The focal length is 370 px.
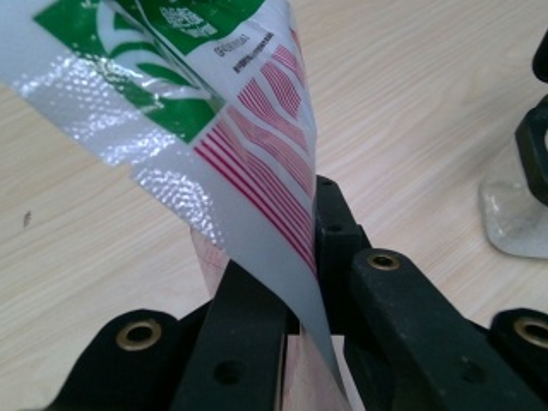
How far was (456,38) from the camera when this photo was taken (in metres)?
0.41

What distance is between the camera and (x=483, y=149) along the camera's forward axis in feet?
1.07

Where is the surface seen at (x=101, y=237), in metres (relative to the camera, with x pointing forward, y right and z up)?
(0.300, -0.139, -0.026)

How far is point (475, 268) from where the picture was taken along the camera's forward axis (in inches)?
10.60

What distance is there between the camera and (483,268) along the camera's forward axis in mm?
269

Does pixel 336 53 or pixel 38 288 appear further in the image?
pixel 336 53

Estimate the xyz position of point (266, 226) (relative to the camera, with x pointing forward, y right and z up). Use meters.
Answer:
(0.066, -0.001, -0.004)

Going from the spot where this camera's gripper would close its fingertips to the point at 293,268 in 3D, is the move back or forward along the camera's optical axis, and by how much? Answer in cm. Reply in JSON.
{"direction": "back", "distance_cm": 4.3}

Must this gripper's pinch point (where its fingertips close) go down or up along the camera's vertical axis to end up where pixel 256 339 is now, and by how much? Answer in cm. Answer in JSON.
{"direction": "down", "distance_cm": 1.9}

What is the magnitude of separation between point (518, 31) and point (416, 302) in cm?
47.5

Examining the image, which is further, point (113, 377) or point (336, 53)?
point (336, 53)

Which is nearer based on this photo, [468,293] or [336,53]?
[468,293]

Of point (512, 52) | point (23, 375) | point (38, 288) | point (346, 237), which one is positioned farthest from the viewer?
point (512, 52)

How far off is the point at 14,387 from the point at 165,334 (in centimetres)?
25.8

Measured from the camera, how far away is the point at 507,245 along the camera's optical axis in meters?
0.27

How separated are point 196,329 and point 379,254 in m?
0.04

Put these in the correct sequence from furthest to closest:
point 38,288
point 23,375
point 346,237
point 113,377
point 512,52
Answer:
1. point 512,52
2. point 38,288
3. point 23,375
4. point 346,237
5. point 113,377

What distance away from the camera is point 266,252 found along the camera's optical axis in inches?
2.59

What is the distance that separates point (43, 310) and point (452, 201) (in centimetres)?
32.5

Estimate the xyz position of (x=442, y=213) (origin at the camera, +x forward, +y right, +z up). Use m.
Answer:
(0.295, 0.134, -0.006)

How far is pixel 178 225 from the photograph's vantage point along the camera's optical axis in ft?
0.99

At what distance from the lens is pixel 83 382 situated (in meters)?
0.05

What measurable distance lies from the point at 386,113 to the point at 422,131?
3.7 centimetres

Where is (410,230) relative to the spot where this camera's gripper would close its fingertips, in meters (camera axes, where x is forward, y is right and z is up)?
(0.177, 0.096, -0.017)

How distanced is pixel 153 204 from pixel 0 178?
152mm

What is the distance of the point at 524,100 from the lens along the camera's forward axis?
354 millimetres

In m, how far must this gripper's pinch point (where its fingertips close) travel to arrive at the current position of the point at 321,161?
0.22
